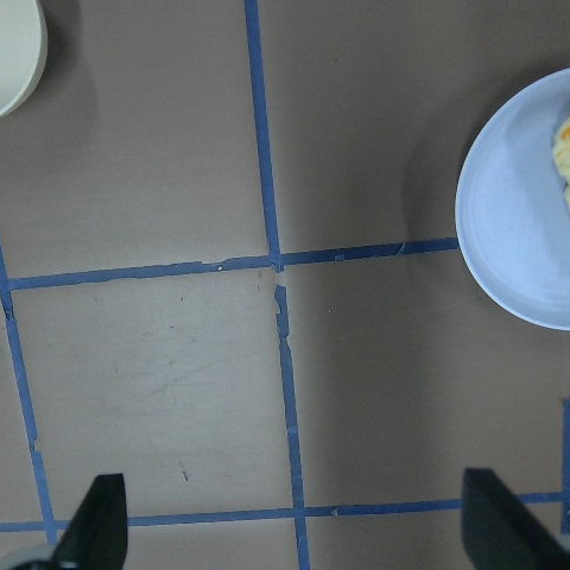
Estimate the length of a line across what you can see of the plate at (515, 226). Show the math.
Physical size ≈ 18.5 cm
Opposite edges: (539, 81), (539, 323)
Size in pixels = 323 - 81 = 242 px
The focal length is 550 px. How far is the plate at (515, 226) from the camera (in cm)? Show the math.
Distance = focal length * physical size / size in pixels = 550 * 18.5 / 242 = 42.0 cm
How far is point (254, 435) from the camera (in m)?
0.498
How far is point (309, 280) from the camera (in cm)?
46.5
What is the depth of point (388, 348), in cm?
47.3
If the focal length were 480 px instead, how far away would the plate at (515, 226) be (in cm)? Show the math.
Distance = focal length * physical size / size in pixels = 480 * 18.5 / 242 = 36.7 cm
